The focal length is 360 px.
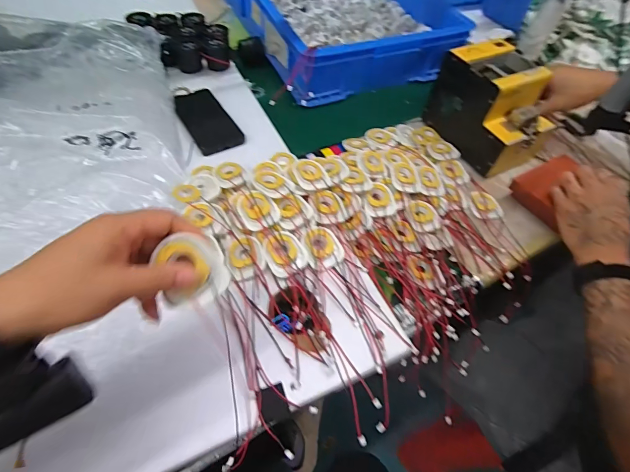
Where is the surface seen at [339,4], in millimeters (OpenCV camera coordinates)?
(66, -624, 968)

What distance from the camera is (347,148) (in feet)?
2.068

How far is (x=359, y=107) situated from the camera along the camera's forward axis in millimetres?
763

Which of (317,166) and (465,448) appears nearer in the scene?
(317,166)

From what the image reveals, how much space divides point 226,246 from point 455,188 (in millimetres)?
385

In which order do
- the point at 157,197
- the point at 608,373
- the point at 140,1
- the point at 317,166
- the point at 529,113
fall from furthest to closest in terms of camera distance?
the point at 140,1 > the point at 529,113 > the point at 317,166 > the point at 157,197 > the point at 608,373

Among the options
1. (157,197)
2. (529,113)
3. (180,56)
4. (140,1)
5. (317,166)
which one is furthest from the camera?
(140,1)

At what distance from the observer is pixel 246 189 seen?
51.2 centimetres

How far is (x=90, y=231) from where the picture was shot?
8.97 inches

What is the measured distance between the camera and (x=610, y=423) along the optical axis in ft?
1.223

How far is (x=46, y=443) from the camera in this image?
1.109 ft

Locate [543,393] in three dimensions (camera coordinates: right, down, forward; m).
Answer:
(0.367, 0.254, 0.577)

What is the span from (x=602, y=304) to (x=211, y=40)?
76.8 cm

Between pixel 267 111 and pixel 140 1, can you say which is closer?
pixel 267 111

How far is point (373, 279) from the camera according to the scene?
470mm

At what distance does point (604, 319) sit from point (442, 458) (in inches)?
29.65

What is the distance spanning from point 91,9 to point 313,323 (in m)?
0.911

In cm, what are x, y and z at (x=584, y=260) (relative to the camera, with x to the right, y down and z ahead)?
(35.3, 3.2, 47.1)

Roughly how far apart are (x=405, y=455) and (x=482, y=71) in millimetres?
980

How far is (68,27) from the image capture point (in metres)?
0.617

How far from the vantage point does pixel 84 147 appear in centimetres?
48.0

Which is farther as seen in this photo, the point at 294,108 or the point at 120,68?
the point at 294,108

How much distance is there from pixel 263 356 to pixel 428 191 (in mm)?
359
